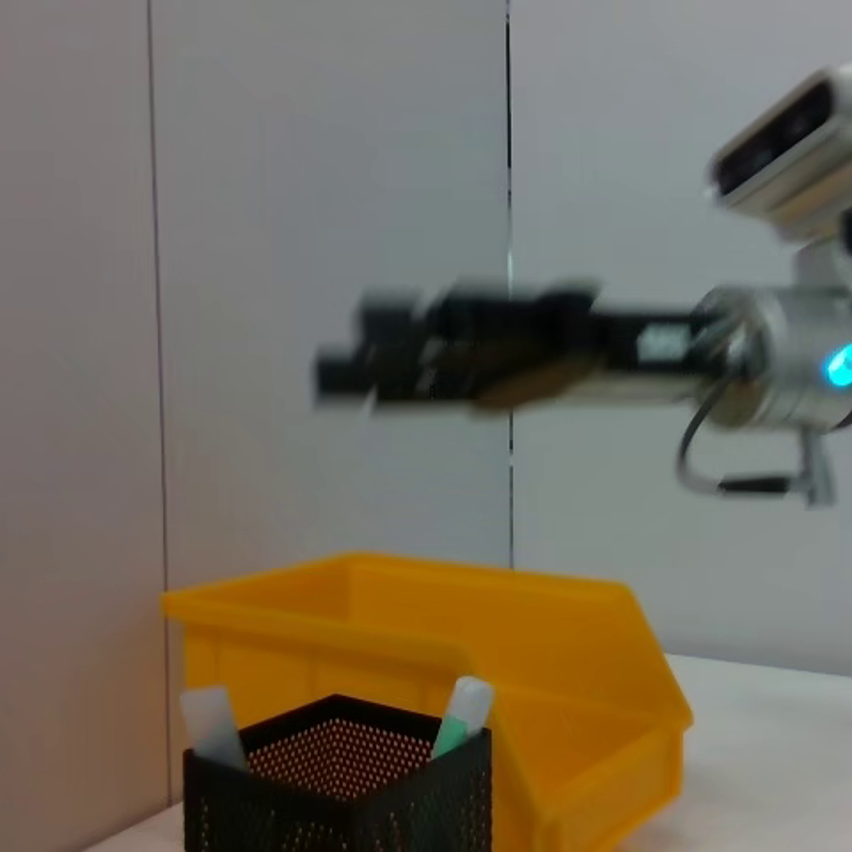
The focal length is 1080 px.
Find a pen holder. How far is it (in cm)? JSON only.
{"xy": [339, 780], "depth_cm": 39.2}
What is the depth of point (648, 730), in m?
0.521
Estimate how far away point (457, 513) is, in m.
0.853
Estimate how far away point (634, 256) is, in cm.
88.3
